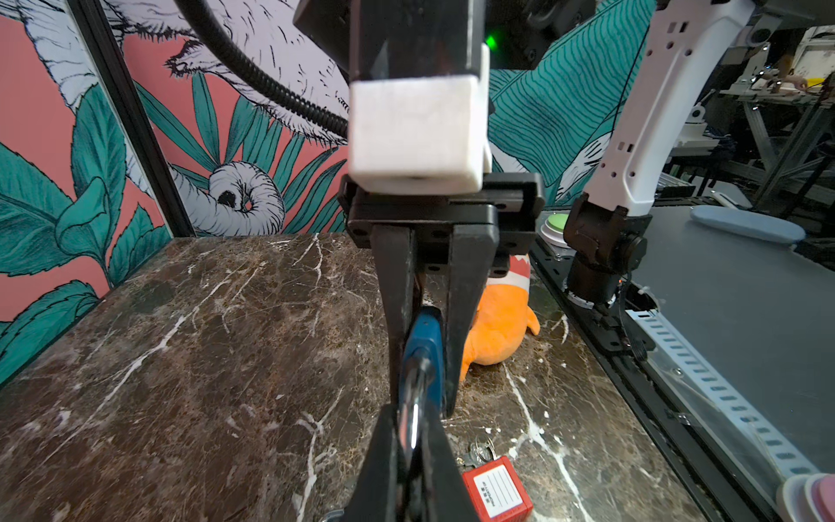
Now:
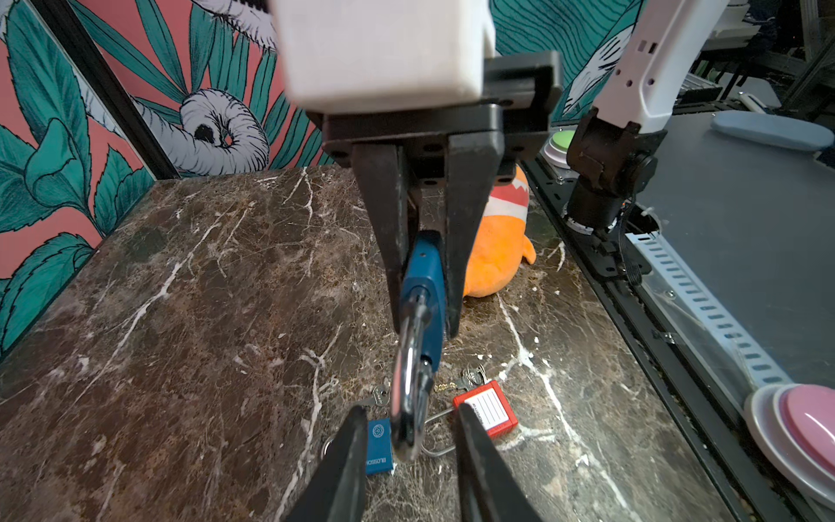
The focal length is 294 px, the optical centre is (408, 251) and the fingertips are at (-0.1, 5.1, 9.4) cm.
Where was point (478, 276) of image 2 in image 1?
[484, 342]
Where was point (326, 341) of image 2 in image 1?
[326, 405]
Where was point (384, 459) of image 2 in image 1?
out of view
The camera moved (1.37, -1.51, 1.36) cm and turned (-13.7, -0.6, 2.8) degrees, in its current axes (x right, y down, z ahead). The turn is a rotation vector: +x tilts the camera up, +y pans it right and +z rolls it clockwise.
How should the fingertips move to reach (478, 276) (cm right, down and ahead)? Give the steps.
Same point in image 1: (484, 342)
Lens distortion: small, but non-square pixels can throw off triangulation
Depth by eye ≈ 33.4 cm
Right of the camera ≈ 8.0 cm
Down from the camera ≈ 2.6 cm
Offset = (right, down, depth) - fingertips = (8.0, 2.6, 33.4) - (-0.1, 5.1, 9.4) = (8.1, -2.5, 24.0) cm
Is that point where the fingertips would close? no
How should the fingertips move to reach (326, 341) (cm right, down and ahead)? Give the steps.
Same point in image 1: (326, 405)
Lens distortion: small, but non-square pixels can throw off triangulation
Depth by eye ≈ 33.6 cm
Right of the camera ≈ -9.4 cm
Down from the camera ≈ 9.6 cm
Offset = (right, down, depth) - fingertips = (-9.4, 9.6, 33.6) - (-0.1, 5.1, 9.4) = (-9.3, 4.5, 24.2) cm
Is that point where the fingertips would close? no
